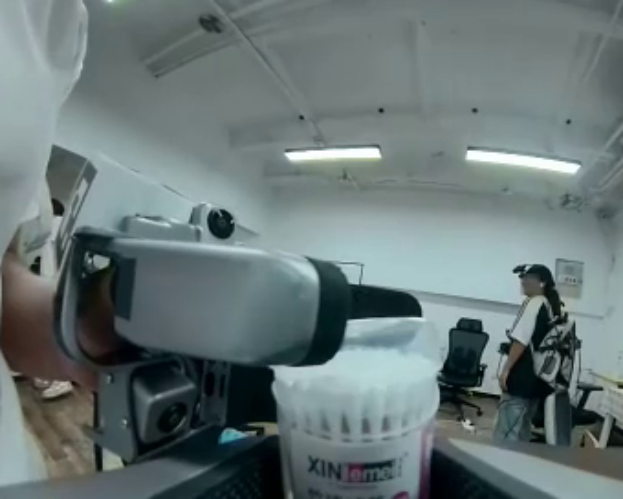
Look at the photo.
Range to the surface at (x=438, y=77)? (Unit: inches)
100.6
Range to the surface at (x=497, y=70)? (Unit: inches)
85.8
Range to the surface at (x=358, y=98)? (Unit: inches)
126.0
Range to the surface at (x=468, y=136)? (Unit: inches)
122.8
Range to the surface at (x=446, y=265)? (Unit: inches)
150.8
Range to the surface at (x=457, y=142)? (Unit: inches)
128.9
